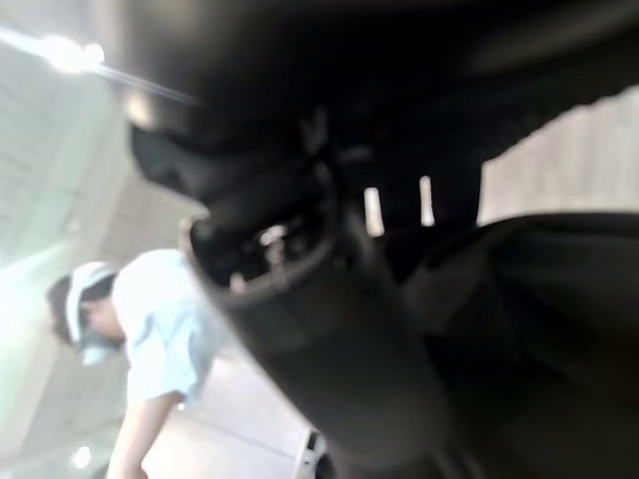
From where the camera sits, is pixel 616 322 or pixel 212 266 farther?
pixel 616 322

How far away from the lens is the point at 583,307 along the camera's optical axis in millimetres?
86

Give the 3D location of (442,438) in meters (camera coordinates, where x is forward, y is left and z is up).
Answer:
(0.075, -0.031, -0.047)

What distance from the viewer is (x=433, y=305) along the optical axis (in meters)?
0.093

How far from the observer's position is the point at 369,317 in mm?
59

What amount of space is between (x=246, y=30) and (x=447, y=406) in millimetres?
89

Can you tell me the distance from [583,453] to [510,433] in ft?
0.058

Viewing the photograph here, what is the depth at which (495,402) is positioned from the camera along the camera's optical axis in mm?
82

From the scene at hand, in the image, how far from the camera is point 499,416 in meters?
0.081

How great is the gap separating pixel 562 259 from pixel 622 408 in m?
0.041

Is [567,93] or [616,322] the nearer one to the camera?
[567,93]

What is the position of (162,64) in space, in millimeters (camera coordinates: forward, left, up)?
(45, 23, 27)

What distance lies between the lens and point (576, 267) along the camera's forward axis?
0.088 metres

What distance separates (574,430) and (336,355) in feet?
0.229

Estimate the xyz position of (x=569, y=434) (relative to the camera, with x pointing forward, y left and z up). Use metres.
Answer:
(0.077, -0.065, -0.048)

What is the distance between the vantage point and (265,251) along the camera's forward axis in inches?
2.25

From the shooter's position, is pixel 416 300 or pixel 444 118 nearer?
pixel 444 118

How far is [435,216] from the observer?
0.109 m

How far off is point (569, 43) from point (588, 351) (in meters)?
0.077

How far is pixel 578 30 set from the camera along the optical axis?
47 millimetres

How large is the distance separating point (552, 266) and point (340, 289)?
0.076 meters
